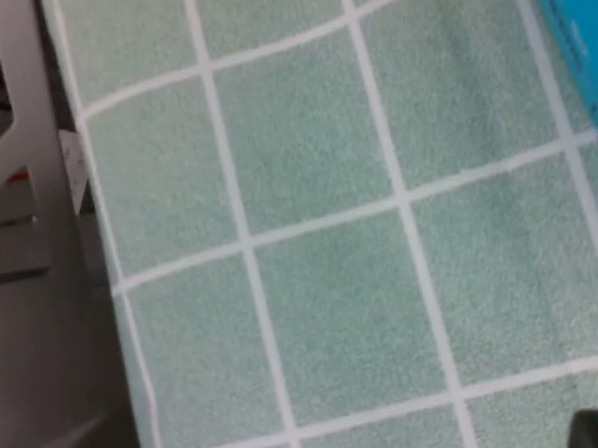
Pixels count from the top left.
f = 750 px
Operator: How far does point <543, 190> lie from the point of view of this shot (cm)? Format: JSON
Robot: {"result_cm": 18.9}
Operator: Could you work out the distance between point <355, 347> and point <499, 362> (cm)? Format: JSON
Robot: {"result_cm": 3.7}
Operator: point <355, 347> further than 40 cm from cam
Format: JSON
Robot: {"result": false}
